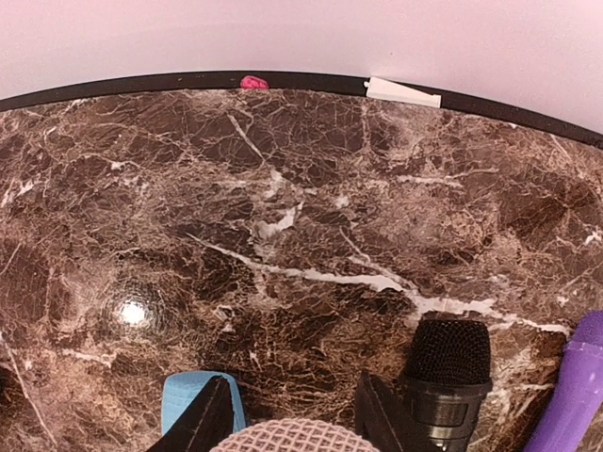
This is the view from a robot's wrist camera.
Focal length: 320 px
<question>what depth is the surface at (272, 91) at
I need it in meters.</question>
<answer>Roughly 0.221 meters.</answer>
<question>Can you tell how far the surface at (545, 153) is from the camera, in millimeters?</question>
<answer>That's 206 millimeters.</answer>
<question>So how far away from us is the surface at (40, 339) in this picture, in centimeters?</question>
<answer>Somewhere near 17.1 centimeters.</answer>
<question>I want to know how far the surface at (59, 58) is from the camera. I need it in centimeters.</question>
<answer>It's roughly 21.7 centimeters from the lens.</answer>
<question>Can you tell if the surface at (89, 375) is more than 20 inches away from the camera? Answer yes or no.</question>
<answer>no</answer>
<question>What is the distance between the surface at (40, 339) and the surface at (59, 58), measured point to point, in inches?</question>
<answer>Close to 9.6 inches.</answer>
